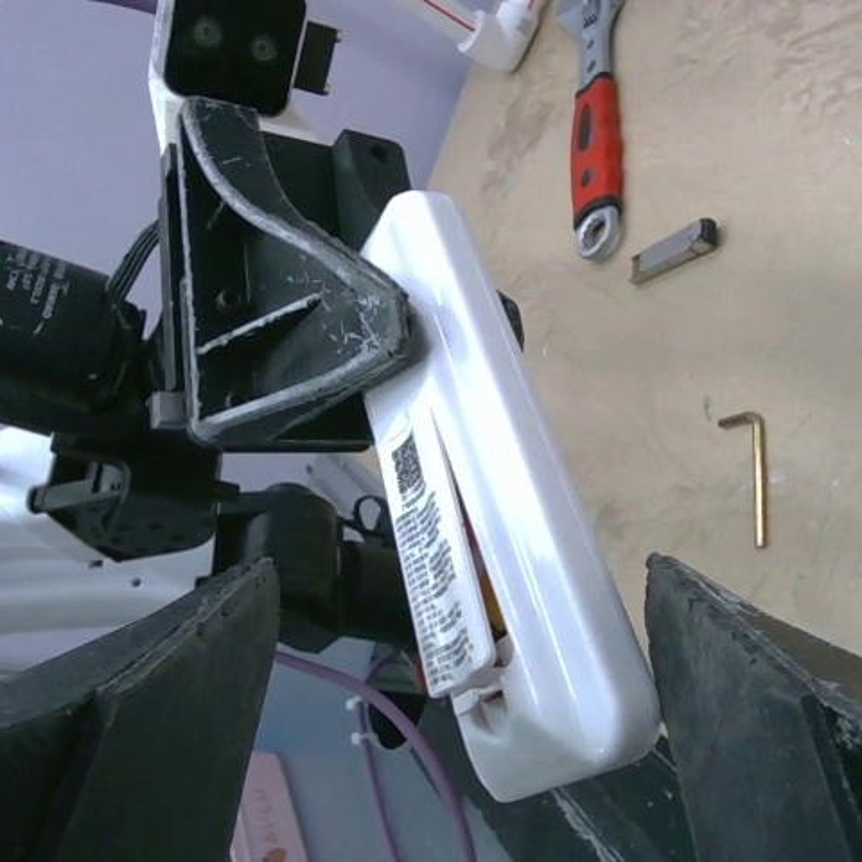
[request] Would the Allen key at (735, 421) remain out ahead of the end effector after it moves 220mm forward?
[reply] no
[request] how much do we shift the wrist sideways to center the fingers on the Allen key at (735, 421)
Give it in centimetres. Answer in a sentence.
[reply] The horizontal offset in the image from the tool tip to the Allen key at (735, 421) is 12.2cm right.
